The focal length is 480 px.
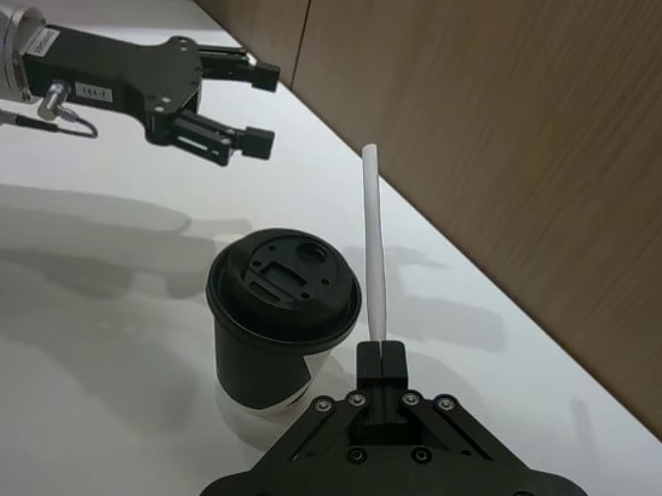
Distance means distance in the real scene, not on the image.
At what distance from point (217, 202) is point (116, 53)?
17.5cm

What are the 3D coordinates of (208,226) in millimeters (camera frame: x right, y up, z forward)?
(-108, 19, 426)

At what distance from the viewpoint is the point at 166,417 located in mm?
294

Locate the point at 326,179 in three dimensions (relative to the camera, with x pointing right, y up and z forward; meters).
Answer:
(-0.005, 0.077, 0.537)

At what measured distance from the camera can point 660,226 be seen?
0.345 metres

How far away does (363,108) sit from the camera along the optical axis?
0.587 metres

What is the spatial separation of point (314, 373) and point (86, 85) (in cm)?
22.0

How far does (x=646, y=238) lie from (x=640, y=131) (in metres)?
0.082

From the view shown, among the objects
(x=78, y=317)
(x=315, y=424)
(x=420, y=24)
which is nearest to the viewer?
(x=315, y=424)

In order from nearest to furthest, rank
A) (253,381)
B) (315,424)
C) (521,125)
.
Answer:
(315,424)
(253,381)
(521,125)

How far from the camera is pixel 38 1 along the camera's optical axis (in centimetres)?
70.2

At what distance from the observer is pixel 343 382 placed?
34.7 centimetres

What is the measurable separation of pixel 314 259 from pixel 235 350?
0.221 ft

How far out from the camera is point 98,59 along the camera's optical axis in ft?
0.964

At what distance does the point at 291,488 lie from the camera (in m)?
0.110

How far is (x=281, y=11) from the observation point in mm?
667

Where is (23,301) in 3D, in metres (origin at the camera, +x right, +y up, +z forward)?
(-0.209, -0.037, 0.328)

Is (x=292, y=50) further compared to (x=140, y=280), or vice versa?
(x=292, y=50)

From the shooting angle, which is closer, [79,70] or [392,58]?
[79,70]

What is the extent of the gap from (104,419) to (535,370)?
33.2 cm

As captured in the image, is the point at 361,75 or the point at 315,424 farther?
the point at 361,75

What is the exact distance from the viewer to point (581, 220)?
39.6cm

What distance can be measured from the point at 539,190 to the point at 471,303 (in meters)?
0.121
